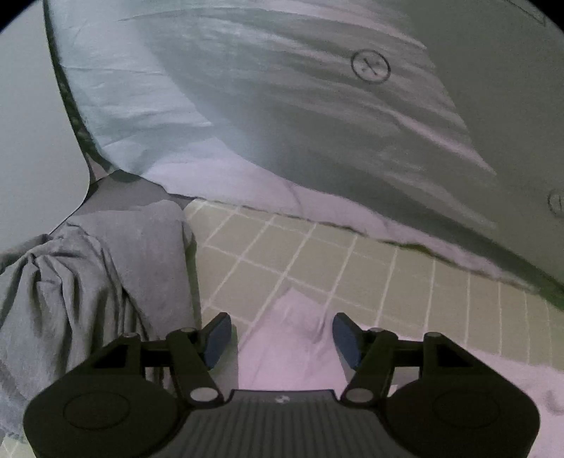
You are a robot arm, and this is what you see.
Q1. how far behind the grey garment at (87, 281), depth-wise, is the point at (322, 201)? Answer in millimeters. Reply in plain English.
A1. Measured from the camera, the point at (322, 201) sits behind the grey garment at (87, 281) by 118 millimetres.

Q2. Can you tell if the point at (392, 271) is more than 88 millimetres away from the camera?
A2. yes

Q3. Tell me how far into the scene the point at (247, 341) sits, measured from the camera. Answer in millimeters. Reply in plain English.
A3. The image puts the point at (247, 341) at a depth of 161 millimetres.

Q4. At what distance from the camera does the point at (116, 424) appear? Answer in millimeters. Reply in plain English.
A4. From where the picture was taken, the point at (116, 424) is about 42 millimetres away.

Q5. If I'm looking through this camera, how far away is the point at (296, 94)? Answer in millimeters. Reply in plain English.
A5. In camera coordinates, the point at (296, 94) has a depth of 189 millimetres.

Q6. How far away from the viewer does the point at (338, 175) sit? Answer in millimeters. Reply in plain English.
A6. The depth of the point at (338, 175) is 228 millimetres.

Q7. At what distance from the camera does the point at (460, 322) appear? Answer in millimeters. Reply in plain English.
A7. The range from the camera to the point at (460, 322) is 164 millimetres.

